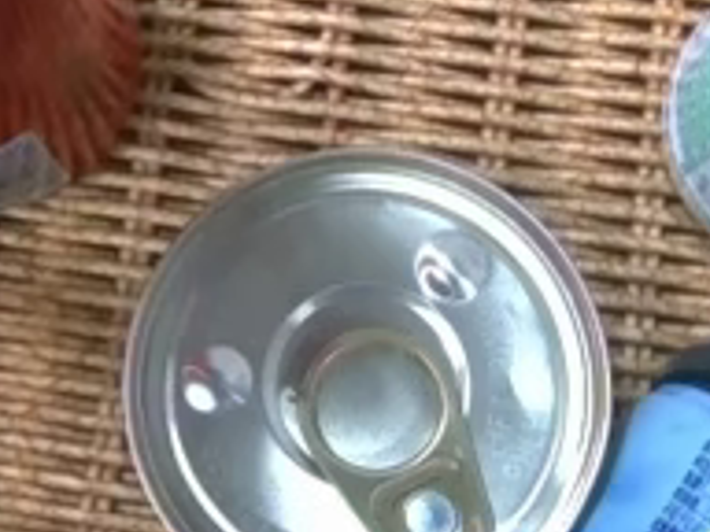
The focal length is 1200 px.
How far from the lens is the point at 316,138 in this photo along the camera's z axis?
21.2 centimetres

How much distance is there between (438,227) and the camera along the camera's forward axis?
0.555 ft

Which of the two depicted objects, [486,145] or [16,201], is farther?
[486,145]

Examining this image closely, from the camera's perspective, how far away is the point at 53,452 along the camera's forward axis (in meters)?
0.200

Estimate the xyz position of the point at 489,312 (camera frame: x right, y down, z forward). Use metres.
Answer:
(0.018, 0.006, 0.168)

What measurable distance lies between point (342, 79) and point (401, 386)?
0.223 ft

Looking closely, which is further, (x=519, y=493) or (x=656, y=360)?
(x=656, y=360)

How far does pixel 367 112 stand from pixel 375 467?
7.2cm

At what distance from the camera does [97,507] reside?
0.654 ft

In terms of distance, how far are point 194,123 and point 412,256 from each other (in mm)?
61

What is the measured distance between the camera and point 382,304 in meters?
0.169

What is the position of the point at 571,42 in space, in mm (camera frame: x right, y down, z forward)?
(38, -40, 217)

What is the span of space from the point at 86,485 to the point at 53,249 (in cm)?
4.1

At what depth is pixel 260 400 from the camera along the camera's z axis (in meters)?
0.166

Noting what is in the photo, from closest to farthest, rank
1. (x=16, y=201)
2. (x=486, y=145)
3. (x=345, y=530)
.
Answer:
(x=345, y=530), (x=16, y=201), (x=486, y=145)

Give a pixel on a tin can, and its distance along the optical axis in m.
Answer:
(371, 389), 0.168 m

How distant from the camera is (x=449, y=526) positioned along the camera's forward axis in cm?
16.4

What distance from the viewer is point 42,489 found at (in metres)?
0.199
